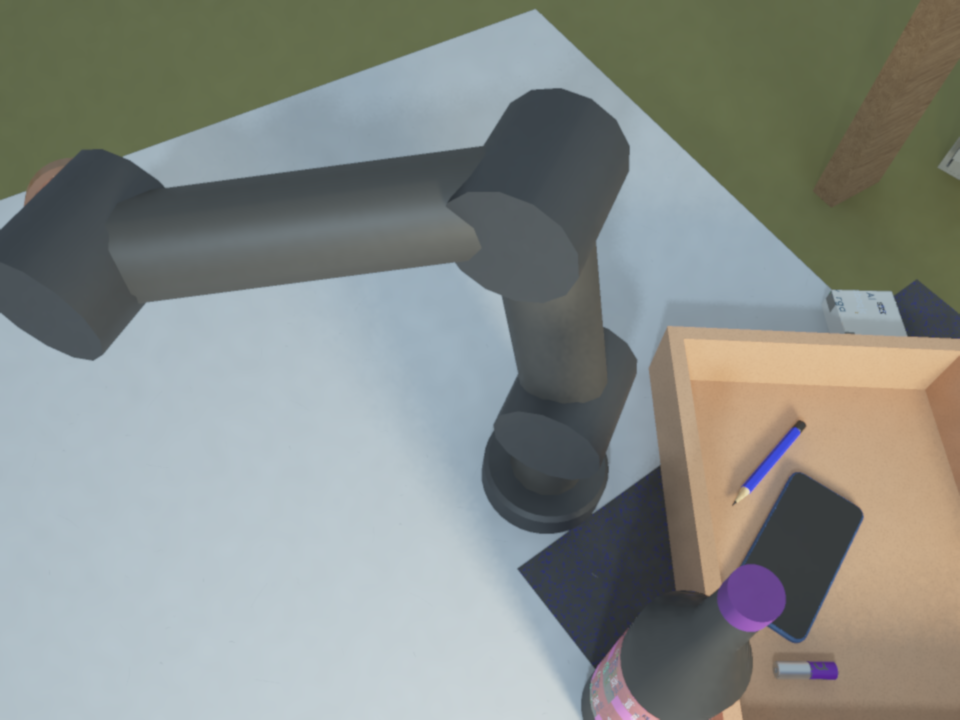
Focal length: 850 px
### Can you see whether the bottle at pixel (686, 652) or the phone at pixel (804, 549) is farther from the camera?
the phone

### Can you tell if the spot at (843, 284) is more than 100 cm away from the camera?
yes

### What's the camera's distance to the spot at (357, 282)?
approximately 90.0 cm

